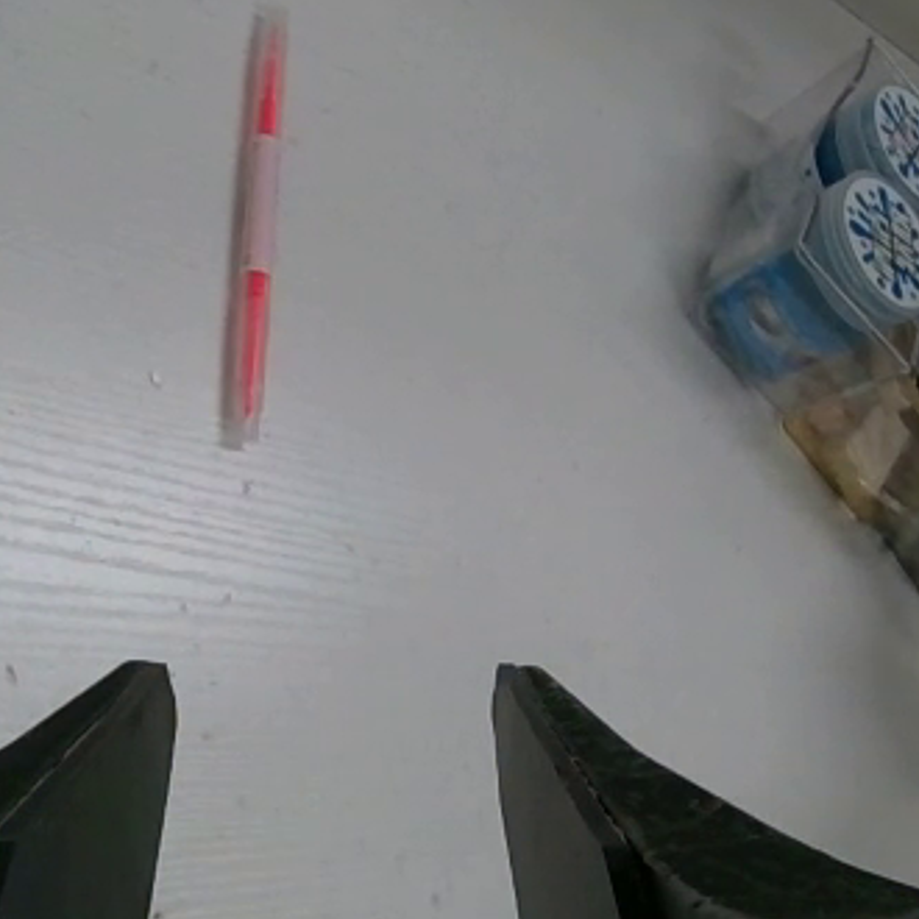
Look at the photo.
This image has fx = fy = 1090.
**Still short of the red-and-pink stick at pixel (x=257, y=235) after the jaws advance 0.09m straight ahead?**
Yes

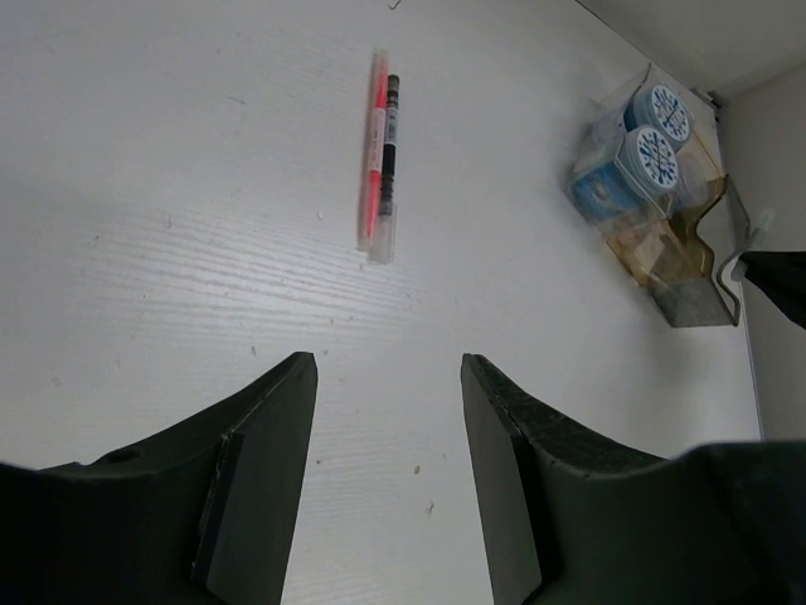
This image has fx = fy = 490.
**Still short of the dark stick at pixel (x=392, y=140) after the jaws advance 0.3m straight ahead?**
No

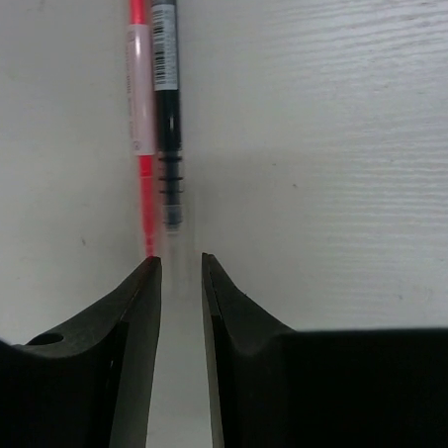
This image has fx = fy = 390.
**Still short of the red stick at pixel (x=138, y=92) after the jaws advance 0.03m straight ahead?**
Yes

